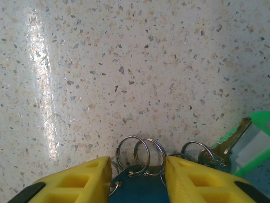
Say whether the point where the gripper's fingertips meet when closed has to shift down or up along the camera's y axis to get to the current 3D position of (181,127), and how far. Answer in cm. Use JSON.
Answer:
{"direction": "up", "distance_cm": 1.9}

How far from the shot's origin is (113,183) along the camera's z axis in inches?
4.09

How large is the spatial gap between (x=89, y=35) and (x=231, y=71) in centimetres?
9.2

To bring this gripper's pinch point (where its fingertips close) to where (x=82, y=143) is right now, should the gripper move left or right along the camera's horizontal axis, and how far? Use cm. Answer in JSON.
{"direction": "left", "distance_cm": 3.6}

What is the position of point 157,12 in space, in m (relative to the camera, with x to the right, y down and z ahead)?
(0.014, -0.056, 0.101)

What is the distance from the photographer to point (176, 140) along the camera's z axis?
105 mm

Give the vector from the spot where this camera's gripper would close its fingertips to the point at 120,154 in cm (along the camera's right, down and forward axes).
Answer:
(-1.1, -0.2, 1.4)

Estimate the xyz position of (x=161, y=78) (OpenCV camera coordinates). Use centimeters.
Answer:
(1.6, -1.5, 10.3)

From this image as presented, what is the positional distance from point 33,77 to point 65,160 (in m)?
0.058

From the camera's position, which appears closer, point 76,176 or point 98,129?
point 76,176

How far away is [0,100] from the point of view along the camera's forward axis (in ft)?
0.351

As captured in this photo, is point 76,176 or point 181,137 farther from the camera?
point 181,137

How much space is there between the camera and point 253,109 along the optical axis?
10.3cm

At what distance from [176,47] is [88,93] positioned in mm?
62

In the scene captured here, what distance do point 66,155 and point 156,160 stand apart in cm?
5.9

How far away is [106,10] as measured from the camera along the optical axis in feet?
0.335

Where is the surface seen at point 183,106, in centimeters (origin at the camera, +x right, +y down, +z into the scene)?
(3.0, 0.2, 10.4)

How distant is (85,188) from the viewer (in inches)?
2.39

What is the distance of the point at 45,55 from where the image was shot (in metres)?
0.105

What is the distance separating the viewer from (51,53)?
4.11 inches

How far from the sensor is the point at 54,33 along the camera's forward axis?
10.4 cm

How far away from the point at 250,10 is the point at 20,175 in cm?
18.0

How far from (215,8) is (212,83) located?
46mm

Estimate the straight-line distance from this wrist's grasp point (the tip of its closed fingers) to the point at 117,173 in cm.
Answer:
2.2

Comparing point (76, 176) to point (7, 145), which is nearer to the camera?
point (76, 176)
